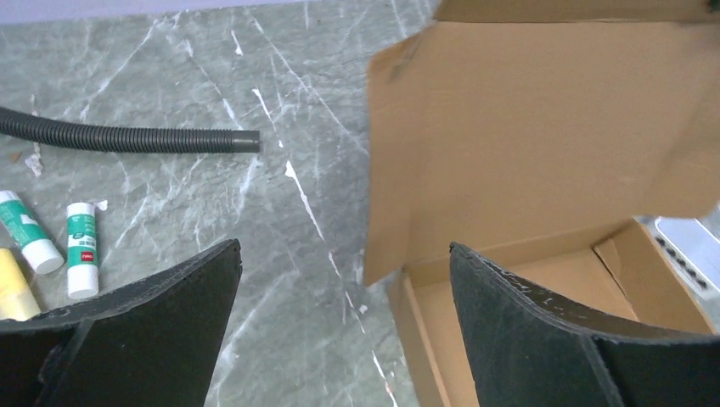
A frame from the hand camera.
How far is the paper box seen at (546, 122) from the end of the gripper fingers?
198mm.

